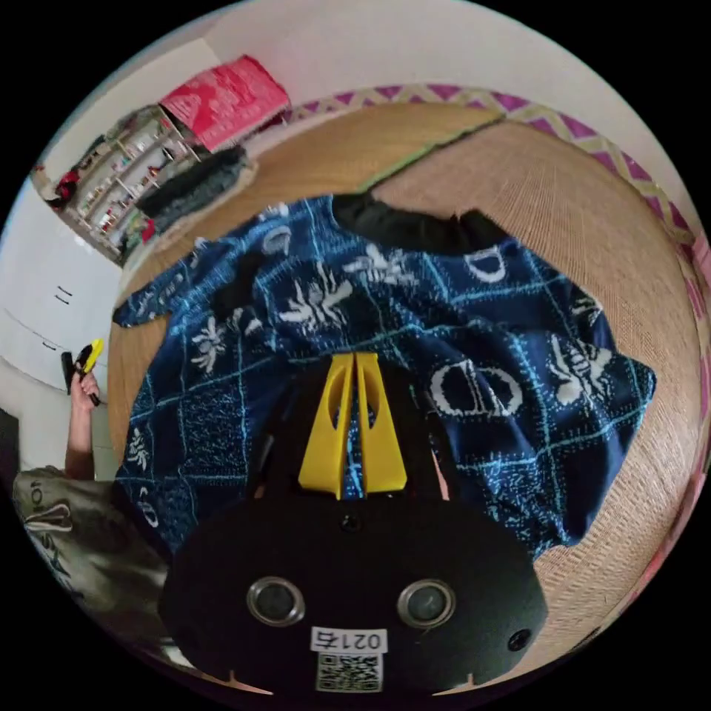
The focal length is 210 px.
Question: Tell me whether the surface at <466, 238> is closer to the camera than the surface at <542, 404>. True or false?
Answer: False.

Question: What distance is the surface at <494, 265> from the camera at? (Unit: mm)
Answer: 200 millimetres.

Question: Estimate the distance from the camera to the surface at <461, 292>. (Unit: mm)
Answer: 201 millimetres.

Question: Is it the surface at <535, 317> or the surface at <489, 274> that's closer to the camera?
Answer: The surface at <535, 317>.

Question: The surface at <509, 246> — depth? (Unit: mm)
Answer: 197 millimetres.

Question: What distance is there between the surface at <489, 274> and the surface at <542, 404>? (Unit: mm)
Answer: 150 millimetres.

